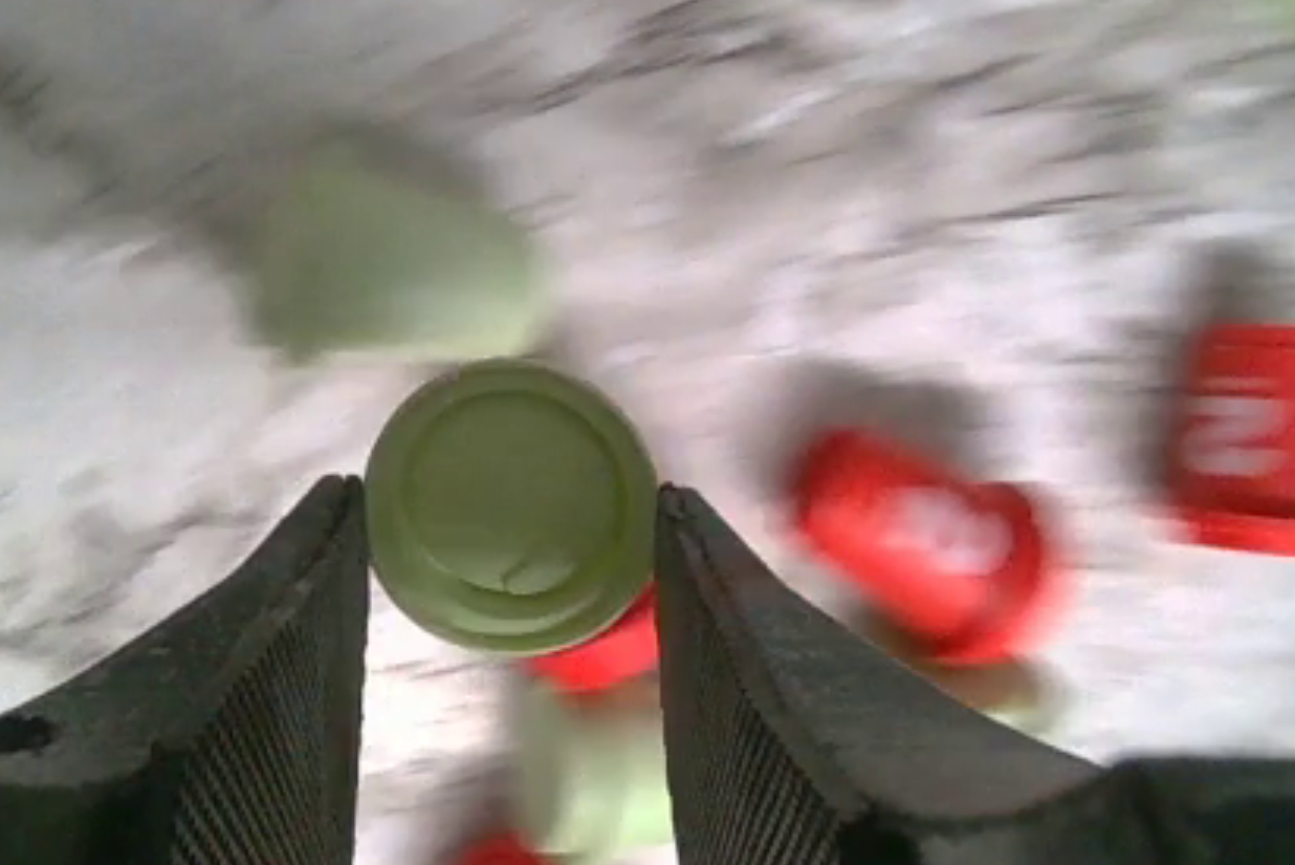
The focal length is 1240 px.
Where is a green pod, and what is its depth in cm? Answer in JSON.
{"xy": [385, 262], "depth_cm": 21.3}
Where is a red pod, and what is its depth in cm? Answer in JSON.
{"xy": [950, 552], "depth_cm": 21.1}
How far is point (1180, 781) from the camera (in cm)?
3.8
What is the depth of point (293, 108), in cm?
20.5
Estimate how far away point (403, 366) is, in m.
0.217
